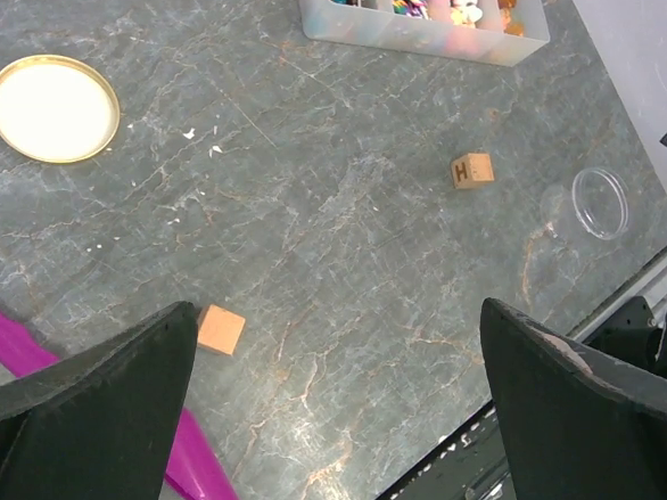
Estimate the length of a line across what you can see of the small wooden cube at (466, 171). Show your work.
Physical size: about 4.1 cm
Edge pixels: (452, 174), (491, 166)
Apparent size = sqrt((491 - 452)^2 + (174 - 166)^2) = 40 px
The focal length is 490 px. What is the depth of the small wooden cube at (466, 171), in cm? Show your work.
Depth = focal length * physical size / apparent size = 490 * 4.1 / 40 = 50.2 cm
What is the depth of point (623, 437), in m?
0.073
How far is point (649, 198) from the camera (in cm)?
68.9
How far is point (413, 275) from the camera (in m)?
0.487
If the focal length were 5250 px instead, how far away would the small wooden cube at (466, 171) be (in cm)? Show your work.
Depth = focal length * physical size / apparent size = 5250 * 4.1 / 40 = 538.1 cm
